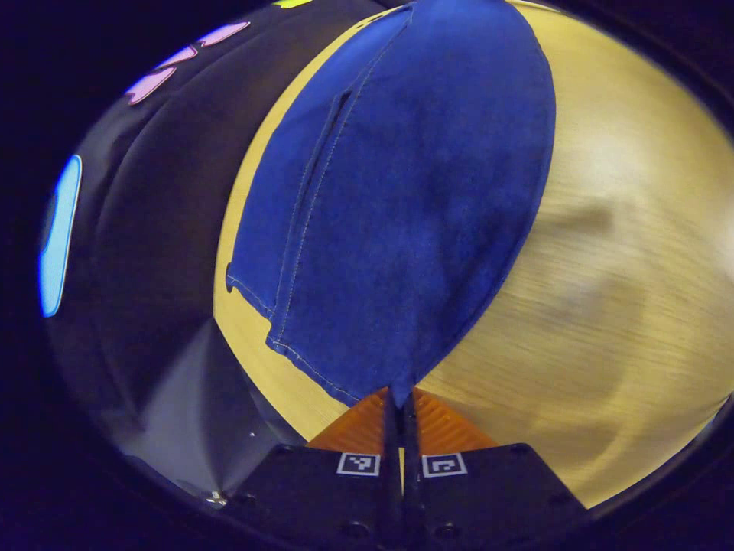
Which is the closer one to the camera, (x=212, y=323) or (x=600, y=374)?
(x=600, y=374)

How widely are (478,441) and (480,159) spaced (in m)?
0.144

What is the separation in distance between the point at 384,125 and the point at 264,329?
255mm

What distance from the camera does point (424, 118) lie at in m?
0.117

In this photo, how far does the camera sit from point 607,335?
63mm

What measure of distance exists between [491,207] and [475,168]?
0.025m

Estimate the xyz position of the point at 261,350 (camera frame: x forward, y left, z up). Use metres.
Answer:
(0.274, 0.135, -0.103)

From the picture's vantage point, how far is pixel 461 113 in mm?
102

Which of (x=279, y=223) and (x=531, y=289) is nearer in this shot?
(x=531, y=289)

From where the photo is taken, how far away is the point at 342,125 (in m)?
0.162

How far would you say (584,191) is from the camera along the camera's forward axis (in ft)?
0.232

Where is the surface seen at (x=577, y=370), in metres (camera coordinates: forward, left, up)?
(0.071, -0.092, -0.049)

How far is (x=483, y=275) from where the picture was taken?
103mm

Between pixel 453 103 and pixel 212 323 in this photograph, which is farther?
pixel 212 323

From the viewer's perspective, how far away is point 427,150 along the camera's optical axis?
0.387ft

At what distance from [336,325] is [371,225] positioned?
80mm

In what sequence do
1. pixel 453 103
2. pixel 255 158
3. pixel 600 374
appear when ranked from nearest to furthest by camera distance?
pixel 600 374 → pixel 453 103 → pixel 255 158

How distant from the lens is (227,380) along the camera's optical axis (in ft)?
1.224

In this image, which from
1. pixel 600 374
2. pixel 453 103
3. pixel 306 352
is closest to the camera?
pixel 600 374

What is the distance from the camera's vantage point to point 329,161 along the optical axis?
170mm

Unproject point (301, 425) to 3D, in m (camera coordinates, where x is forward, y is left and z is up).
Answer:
(0.219, 0.081, -0.187)

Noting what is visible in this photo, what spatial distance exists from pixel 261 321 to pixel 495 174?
0.908 feet

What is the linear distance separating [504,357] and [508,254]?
5.6 cm
